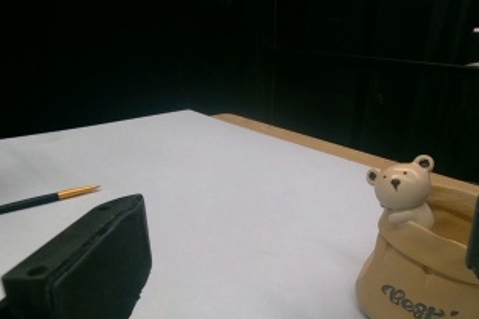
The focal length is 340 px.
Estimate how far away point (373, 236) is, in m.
0.300
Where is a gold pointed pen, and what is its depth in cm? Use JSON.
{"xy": [72, 192], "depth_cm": 34.4}
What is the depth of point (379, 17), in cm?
142.8
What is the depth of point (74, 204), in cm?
32.9
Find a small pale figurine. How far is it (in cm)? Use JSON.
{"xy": [401, 181], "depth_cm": 16.7}
